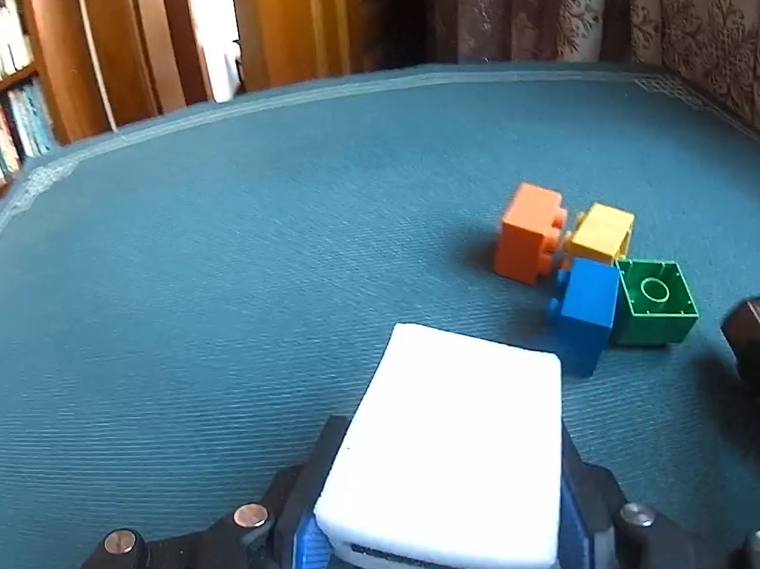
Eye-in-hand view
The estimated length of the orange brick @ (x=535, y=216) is 4.2 centimeters.
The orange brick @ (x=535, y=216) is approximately 2.4 centimeters in width.
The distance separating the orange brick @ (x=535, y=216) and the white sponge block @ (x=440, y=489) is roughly 12.9 centimeters.
